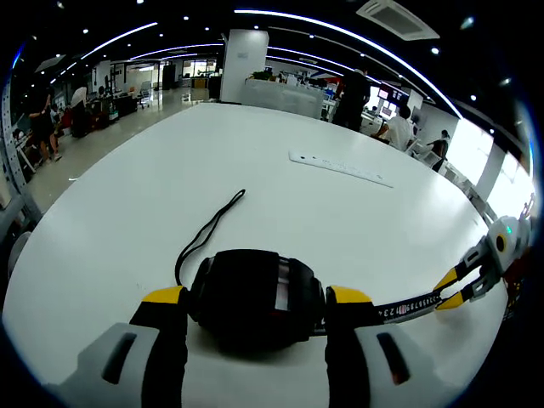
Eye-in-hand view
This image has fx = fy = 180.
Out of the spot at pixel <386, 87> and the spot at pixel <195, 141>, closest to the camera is the spot at pixel <195, 141>.
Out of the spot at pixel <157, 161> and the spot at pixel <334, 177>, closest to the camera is the spot at pixel <157, 161>.
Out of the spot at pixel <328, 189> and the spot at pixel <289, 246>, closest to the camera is the spot at pixel <289, 246>.
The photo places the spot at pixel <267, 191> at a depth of 11 inches.
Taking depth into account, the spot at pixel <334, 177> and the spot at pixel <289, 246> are 9 inches apart.
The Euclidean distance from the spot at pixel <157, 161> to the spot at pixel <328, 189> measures 13 inches.
